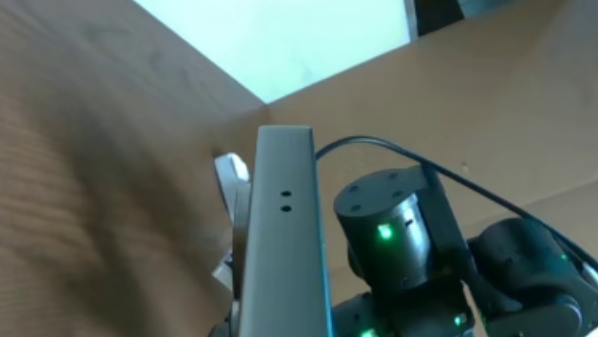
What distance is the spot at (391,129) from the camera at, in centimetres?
109.0 centimetres or so.

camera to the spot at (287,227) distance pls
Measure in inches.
About 3.8 inches from the camera.

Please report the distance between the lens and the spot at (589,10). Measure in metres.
About 1.019 metres from the camera.

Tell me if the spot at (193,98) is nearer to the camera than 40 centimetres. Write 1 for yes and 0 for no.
0

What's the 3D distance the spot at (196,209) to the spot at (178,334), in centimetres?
I get 18.7 centimetres.

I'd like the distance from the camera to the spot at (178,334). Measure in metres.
Somewhere near 0.513 metres.

